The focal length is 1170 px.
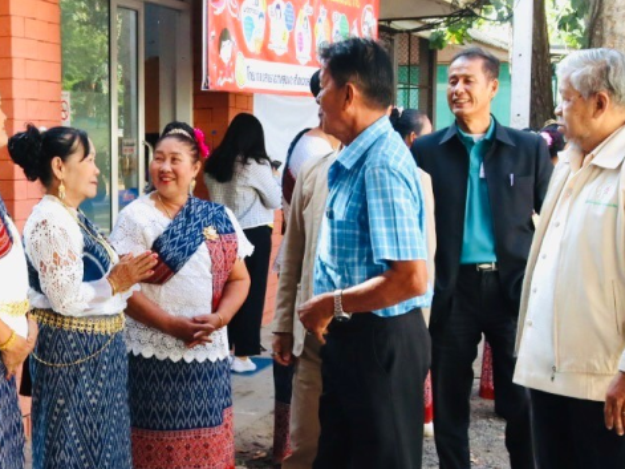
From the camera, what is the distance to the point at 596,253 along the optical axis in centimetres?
372

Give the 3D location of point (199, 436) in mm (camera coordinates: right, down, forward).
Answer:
(-453, 813, 4700)

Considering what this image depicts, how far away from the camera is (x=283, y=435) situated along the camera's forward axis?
5693mm

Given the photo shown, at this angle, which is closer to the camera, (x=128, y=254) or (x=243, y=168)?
(x=128, y=254)

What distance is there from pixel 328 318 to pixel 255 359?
205 inches

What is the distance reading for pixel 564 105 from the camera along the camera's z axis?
387cm

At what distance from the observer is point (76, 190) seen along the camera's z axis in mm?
3987

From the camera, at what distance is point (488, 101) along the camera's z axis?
16.3 ft

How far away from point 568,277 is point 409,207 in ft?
2.18

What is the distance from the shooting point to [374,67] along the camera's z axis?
355 cm

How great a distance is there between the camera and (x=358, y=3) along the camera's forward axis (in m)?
9.45

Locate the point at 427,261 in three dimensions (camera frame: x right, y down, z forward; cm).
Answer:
(32, 8, 345)

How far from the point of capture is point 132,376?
4.71 metres

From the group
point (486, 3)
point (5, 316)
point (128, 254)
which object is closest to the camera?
point (5, 316)

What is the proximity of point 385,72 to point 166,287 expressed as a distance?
1506 mm

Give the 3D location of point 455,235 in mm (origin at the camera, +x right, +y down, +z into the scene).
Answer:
(562, 8, 4840)

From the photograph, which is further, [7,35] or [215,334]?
[7,35]

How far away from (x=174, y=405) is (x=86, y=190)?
1069 mm

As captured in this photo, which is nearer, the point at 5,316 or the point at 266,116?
the point at 5,316

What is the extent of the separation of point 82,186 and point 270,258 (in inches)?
175

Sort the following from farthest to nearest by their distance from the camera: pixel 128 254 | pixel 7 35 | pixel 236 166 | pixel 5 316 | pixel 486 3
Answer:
pixel 486 3
pixel 236 166
pixel 7 35
pixel 128 254
pixel 5 316

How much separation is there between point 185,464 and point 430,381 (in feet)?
3.71

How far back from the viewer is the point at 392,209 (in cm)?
339
